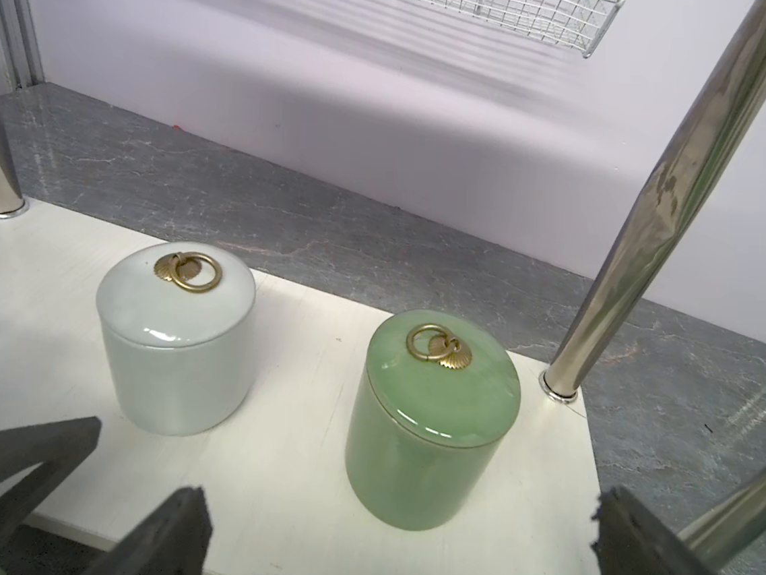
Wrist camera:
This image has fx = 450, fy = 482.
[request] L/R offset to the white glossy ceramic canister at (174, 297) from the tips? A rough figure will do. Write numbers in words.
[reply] Left by eleven centimetres
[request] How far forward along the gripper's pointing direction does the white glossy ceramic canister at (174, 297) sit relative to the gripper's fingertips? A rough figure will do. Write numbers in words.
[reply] Thirteen centimetres
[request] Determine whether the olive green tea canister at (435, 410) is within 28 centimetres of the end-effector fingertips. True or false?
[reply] True
